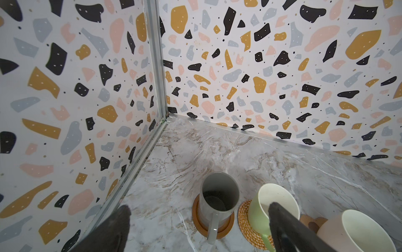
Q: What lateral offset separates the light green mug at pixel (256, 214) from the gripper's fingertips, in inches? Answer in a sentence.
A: Measured left/right from the fingertips, the light green mug at pixel (256, 214) sits 5 inches right.
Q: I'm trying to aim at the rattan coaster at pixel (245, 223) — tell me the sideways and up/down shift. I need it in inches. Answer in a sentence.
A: The end effector points straight at the rattan coaster at pixel (245, 223) after shifting 5 inches right and 10 inches down.
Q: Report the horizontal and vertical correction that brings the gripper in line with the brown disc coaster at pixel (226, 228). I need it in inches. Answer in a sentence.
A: The horizontal and vertical correction to target the brown disc coaster at pixel (226, 228) is 3 inches right and 10 inches down.
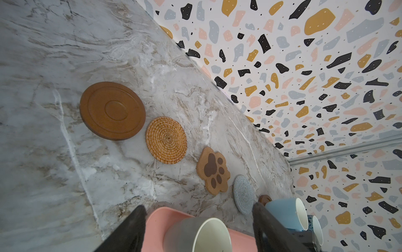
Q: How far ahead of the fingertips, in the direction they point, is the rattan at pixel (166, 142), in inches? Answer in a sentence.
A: For the fingertips to be even with the rattan at pixel (166, 142), the arm must advance 9 inches.
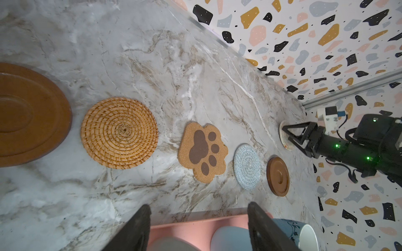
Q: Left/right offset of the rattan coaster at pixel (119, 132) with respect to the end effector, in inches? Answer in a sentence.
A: To be in line with the rattan coaster at pixel (119, 132), the fingertips should slide 5 inches left.
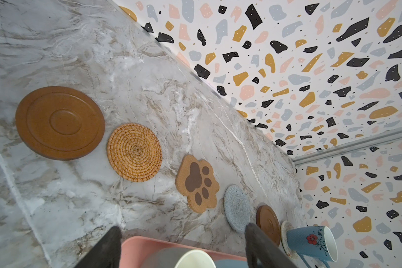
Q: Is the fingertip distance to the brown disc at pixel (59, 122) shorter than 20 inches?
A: Yep
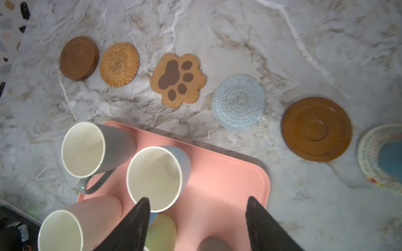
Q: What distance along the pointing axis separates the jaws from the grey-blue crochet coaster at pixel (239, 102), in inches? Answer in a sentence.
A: To be level with the grey-blue crochet coaster at pixel (239, 102), the gripper must still advance 8 inches.
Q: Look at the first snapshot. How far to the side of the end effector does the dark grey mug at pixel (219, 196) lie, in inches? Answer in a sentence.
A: To be in line with the dark grey mug at pixel (219, 196), the fingertips should slide 2 inches right.
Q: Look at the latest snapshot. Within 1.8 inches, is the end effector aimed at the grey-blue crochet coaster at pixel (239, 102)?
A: Nope
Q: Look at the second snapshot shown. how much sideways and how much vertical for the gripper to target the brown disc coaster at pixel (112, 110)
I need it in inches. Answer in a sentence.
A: In its own frame, the gripper should go toward the brown disc coaster at pixel (112, 110) by 6 inches left and 0 inches up.
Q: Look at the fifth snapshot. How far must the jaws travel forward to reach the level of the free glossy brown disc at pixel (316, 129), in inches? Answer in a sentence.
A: The free glossy brown disc at pixel (316, 129) lies ahead of the gripper tips, along the gripper axis, by 6 inches.
